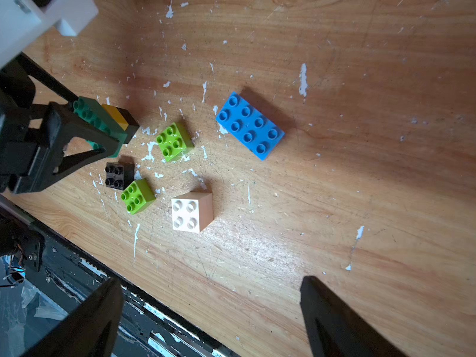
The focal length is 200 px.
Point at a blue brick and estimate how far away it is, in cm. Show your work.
Location: (257, 133)
Edge pixels: (223, 105), (274, 147)
Apparent span = √((274 − 223)² + (147 − 105)²) = 66 px
Actual span ≈ 6.3 cm
Depth = focal length × actual span / apparent span = 200 × 6.3 / 66 = 19.1 cm
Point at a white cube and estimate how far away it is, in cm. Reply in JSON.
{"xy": [192, 206], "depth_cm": 20.1}
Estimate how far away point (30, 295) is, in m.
0.413
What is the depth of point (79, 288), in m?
0.353
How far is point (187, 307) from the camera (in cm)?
26.2
